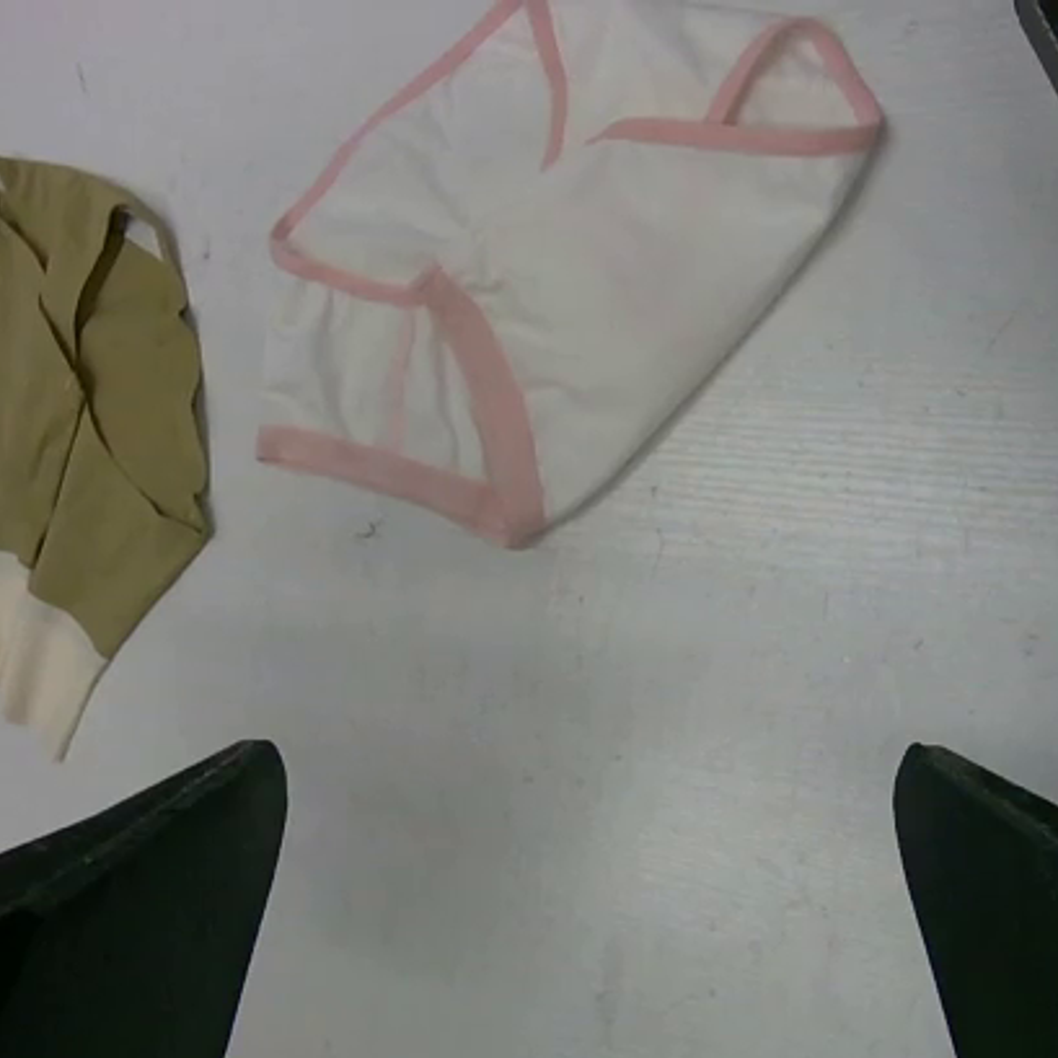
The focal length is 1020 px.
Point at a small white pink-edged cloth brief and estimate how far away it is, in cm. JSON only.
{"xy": [570, 218], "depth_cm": 40.7}
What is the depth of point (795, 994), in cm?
38.3
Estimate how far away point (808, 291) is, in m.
0.370
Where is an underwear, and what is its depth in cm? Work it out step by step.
Pixel: (73, 453)
Endpoints: (64, 751), (87, 175)
Apparent size = sqrt((87 - 64)^2 + (751 - 175)^2) = 576 px
True size: about 30.5 cm
Depth = focal length * true size / apparent size = 1020 * 30.5 / 576 = 54.0 cm
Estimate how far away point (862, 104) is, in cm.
35.5
